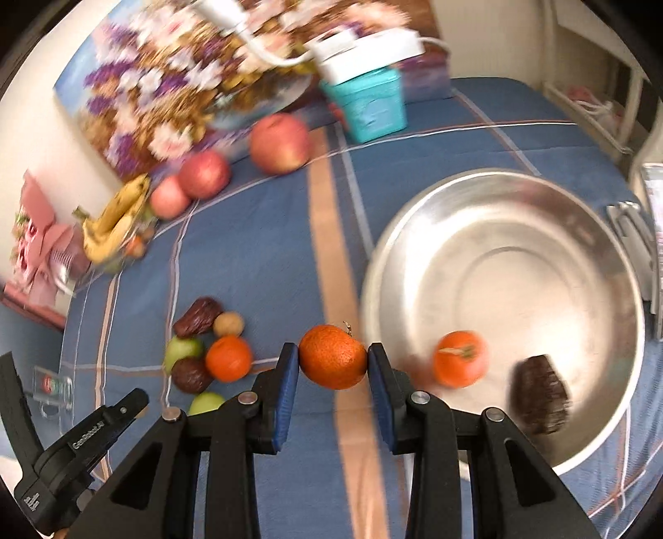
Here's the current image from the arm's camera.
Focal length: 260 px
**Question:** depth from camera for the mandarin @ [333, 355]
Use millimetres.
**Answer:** Roughly 113 mm

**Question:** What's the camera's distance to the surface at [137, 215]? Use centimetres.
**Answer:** Roughly 31.2 cm

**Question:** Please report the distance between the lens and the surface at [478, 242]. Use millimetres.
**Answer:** Roughly 181 mm

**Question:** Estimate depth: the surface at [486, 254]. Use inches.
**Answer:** Roughly 6.9 in

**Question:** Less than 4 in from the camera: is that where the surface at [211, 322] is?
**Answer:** Nope

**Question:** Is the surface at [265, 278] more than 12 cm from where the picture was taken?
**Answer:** Yep

